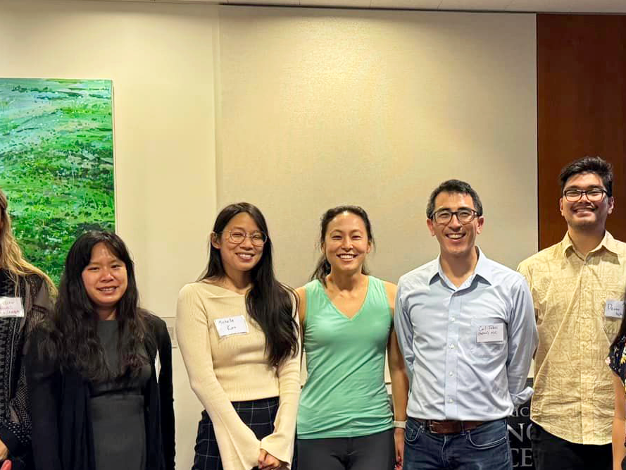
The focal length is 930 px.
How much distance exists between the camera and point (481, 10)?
465 centimetres

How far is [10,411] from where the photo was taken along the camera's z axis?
3.15 m

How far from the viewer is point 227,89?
15.3ft

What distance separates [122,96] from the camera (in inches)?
186

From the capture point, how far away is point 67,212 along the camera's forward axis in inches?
185

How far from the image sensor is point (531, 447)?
3.63 metres

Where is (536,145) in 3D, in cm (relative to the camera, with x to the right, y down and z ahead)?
(114, -46, 464)

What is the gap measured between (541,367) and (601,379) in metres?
0.23

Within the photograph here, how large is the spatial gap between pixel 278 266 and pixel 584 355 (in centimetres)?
190

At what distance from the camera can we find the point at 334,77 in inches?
184

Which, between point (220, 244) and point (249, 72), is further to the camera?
point (249, 72)

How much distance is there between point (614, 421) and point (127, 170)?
2701mm

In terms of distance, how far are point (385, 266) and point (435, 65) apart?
1040mm

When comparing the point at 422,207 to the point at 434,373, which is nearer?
the point at 434,373

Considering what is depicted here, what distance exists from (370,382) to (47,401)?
100 centimetres

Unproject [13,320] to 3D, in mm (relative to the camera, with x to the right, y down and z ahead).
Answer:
(-946, 279, 3177)

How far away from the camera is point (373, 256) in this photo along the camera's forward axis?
4.66 meters

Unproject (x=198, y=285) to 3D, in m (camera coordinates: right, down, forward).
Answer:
(-0.35, 0.16, 3.06)

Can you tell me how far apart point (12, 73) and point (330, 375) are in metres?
2.45

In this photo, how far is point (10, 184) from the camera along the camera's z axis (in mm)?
4657
